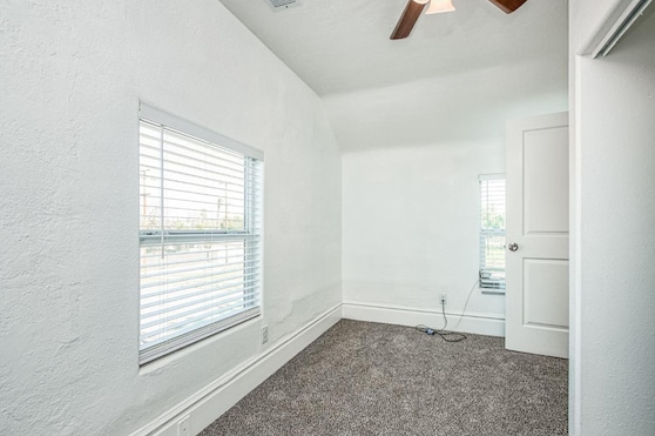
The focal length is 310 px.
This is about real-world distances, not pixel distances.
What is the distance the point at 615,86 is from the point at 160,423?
2.64m

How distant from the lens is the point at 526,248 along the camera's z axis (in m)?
2.64

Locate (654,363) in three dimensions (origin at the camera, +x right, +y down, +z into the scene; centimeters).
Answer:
(145, 65, 131)

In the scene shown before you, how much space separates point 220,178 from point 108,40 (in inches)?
33.3

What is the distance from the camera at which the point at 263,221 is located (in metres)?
2.27

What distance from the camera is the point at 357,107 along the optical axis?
10.3 ft

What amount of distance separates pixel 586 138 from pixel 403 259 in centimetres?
223

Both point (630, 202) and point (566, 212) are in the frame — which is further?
point (566, 212)

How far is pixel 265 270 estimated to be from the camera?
228 centimetres

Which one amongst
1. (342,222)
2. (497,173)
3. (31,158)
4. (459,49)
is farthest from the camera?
(342,222)

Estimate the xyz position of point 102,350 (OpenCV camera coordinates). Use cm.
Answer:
(-89, 53, 125)

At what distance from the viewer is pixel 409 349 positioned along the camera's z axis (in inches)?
106

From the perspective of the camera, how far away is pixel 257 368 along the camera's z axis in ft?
6.94

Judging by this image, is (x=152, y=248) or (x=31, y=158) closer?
(x=31, y=158)

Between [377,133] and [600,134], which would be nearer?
[600,134]

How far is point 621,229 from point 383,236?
2300mm

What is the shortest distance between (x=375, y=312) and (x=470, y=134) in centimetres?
217

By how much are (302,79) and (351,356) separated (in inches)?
97.5

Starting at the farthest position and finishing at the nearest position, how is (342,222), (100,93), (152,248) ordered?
(342,222) → (152,248) → (100,93)

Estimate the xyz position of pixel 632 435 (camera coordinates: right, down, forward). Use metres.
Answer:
(1.39, 0.99, 1.36)

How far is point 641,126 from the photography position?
53.0 inches

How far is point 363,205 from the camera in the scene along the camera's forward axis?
3.64 meters

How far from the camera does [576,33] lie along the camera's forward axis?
1467 mm
